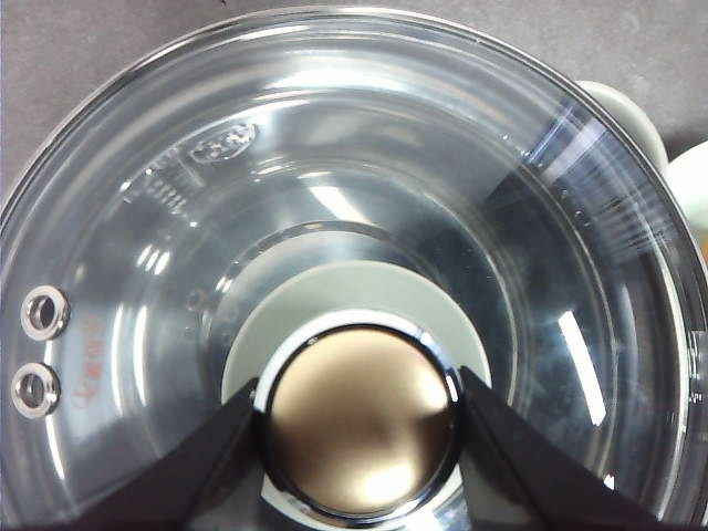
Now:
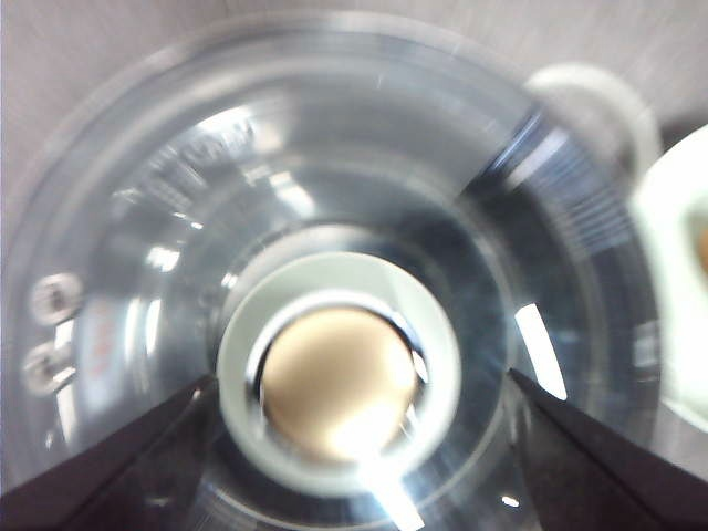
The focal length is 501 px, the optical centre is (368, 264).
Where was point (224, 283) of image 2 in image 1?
[218, 287]
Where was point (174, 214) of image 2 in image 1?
[168, 214]
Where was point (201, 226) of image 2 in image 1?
[195, 226]
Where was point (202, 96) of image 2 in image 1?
[207, 91]
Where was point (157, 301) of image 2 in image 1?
[146, 309]
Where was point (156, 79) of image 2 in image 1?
[158, 70]
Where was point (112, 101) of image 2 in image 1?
[108, 92]
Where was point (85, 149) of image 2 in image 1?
[77, 144]
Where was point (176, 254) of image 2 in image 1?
[166, 256]
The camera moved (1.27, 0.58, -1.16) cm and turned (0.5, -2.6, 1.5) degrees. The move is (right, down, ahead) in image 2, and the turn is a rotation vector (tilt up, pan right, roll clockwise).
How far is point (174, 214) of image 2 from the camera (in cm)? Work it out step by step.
Match in image 1: (168, 214)
Lens distortion: small
Without the rotation = (168, 214) rotated by (-0.5, 2.6, -1.5) degrees = (193, 224)
Parallax in x = 193 − 174 = 19 px
Pixels from centre = 193 − 368 = -175 px
Depth = (focal length × move right − pixels from centre × move ahead) / parallax = (501 × 1.27 − (-175) × (-1.16)) / 19 = (636.27 − 203) / 19 = 433.27 / 19 = 22.8 cm
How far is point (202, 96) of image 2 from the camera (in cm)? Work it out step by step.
Match in image 1: (207, 91)
Lens distortion: small
Without the rotation = (207, 91) rotated by (-0.5, 2.6, -1.5) degrees = (228, 102)
Parallax in x = 228 − 202 = 26 px
Pixels from centre = 228 − 368 = -140 px
Depth = (focal length × move right − pixels from centre × move ahead) / parallax = (501 × 1.27 − (-140) × (-1.16)) / 26 = (636.27 − 162.4) / 26 = 473.87 / 26 = 18.2 cm
